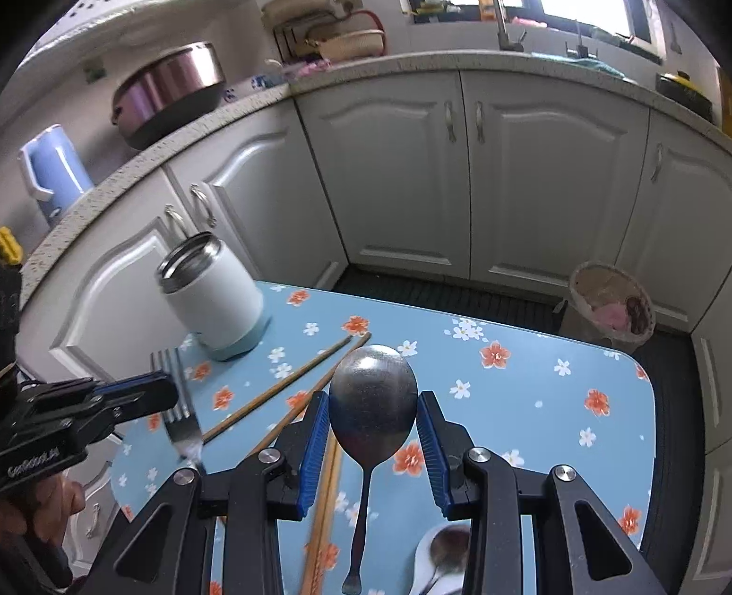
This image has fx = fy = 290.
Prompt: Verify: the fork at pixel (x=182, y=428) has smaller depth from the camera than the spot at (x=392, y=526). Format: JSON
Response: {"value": true}

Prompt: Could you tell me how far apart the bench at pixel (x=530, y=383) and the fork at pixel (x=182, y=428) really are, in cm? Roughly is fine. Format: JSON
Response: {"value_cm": 27}

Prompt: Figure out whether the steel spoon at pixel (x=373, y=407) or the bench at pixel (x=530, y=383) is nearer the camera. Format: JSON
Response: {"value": "steel spoon"}

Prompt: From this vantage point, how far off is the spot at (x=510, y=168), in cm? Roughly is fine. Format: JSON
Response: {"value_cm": 61}

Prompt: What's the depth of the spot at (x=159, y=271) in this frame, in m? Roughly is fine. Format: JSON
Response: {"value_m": 0.27}

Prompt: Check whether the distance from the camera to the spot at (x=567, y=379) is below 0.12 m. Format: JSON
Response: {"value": false}

